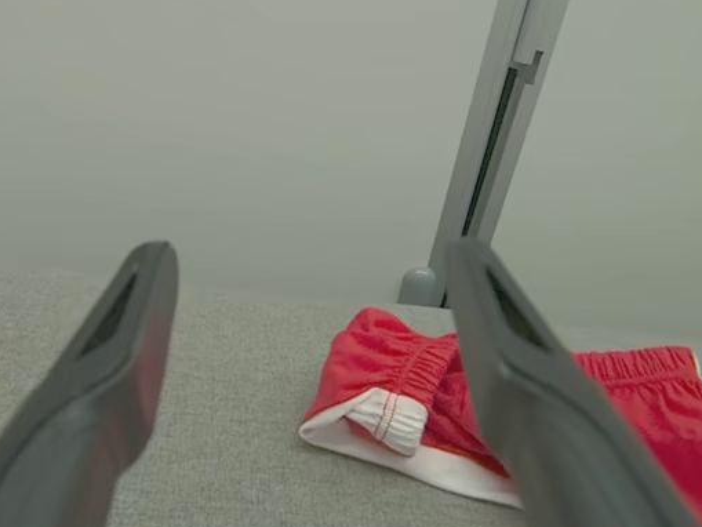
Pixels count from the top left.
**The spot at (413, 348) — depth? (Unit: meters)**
The spot at (413, 348) sits about 0.309 m away.

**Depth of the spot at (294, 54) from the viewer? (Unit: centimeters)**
The spot at (294, 54) sits about 65.5 cm away.

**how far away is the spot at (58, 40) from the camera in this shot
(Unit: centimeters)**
I'd estimate 62.3 cm.

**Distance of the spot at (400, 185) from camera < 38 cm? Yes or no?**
no

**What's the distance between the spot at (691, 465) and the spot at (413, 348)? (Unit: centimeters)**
12.1 cm or so.

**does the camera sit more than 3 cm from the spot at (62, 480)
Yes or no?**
yes

